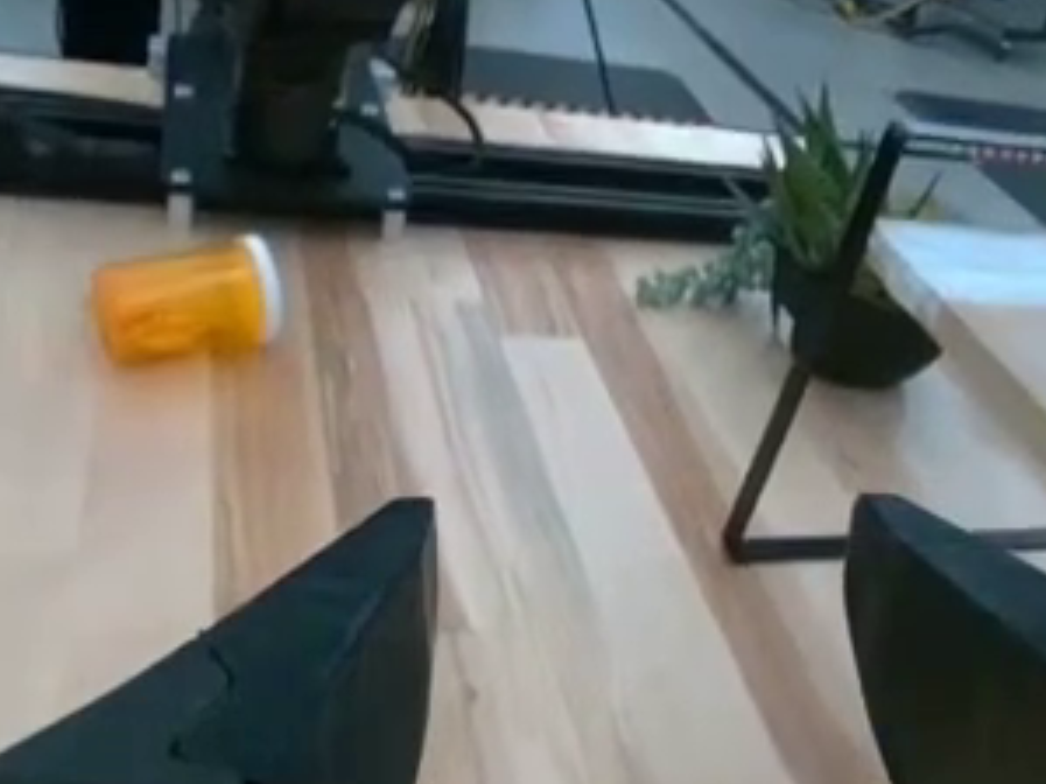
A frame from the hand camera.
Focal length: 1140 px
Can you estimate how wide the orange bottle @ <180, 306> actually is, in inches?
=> 1.7
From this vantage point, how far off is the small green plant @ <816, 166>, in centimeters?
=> 53.3
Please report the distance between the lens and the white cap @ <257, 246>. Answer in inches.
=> 18.6
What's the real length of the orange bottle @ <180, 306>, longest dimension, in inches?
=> 2.9
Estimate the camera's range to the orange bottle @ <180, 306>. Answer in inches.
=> 18.4
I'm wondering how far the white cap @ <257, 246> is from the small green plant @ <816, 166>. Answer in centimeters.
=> 25.8
